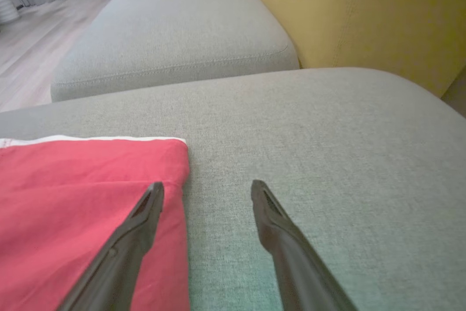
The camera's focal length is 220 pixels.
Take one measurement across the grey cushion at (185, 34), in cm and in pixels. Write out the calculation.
Actual size ≈ 48.2 cm
Edge pixels: (70, 50), (277, 22)
Size in pixels = √((277 - 70)² + (50 - 22)²) = 209 px
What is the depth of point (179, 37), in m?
0.448
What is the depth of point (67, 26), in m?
1.846
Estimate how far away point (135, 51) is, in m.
0.440
